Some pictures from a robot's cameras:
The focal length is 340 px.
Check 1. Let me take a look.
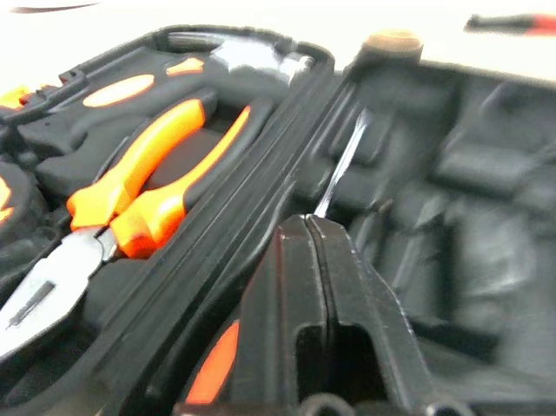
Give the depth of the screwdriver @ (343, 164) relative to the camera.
The distance between the lens and the screwdriver @ (343, 164) is 12.4cm.
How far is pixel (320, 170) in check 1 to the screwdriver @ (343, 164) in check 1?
The distance separating pixel (320, 170) in check 1 and the screwdriver @ (343, 164) in check 1 is roughly 1.3cm.
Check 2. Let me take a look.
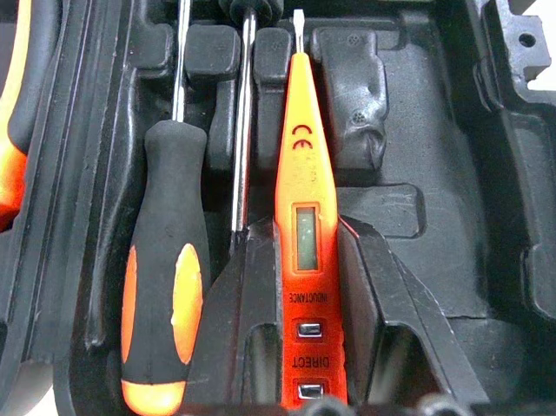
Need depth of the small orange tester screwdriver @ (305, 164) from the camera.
From the lens, the small orange tester screwdriver @ (305, 164) is about 8.8cm away.
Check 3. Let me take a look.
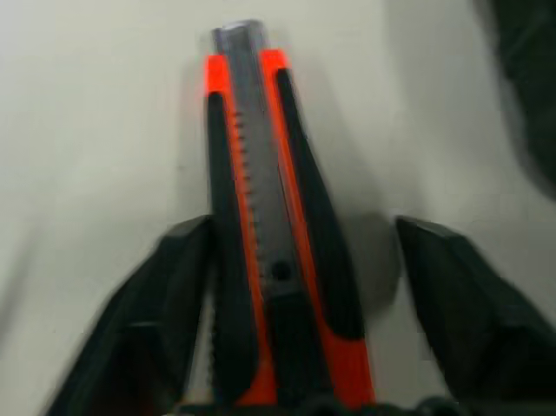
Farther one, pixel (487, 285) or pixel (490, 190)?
Seen from the camera, of pixel (487, 285) and pixel (490, 190) the further one is pixel (490, 190).
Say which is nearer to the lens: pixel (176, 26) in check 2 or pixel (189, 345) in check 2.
Between pixel (176, 26) in check 2 and pixel (189, 345) in check 2, the one more in the foreground is pixel (189, 345) in check 2.
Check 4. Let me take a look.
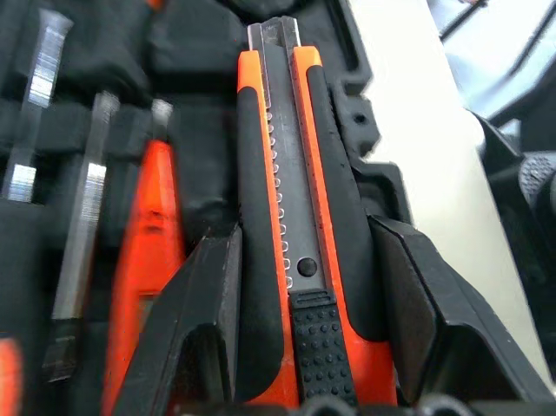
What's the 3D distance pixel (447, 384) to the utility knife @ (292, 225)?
distance from pixel (447, 384) to the utility knife @ (292, 225) is roughly 4.8cm
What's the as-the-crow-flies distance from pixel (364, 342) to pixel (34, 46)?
The distance of pixel (364, 342) from pixel (34, 46) is about 13.7cm.
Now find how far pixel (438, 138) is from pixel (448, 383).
Pixel (438, 138) lies at a distance from pixel (448, 383) of about 11.0cm.
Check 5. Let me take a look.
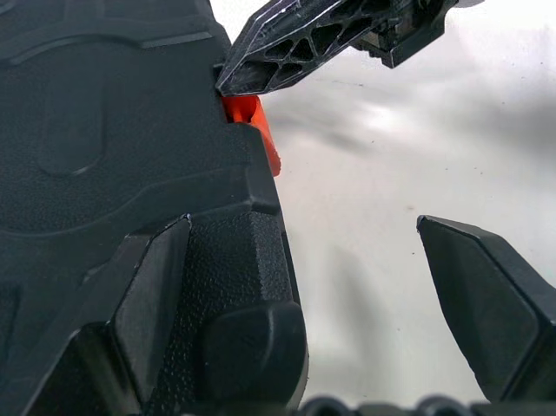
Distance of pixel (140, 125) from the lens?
Pixel (140, 125) is at a depth of 11.5cm.
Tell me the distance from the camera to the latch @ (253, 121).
The latch @ (253, 121) sits 12.4cm from the camera.
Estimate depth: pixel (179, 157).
The camera depth at pixel (179, 157) is 10.8cm.
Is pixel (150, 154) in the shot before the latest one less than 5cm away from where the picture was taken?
No
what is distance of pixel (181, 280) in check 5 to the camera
In camera coordinates, pixel (181, 280) in check 5 has a depth of 8.9cm.
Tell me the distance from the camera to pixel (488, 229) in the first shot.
Pixel (488, 229) in the first shot lies at roughly 10.6cm from the camera.
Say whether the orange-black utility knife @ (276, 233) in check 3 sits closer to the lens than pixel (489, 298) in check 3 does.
No
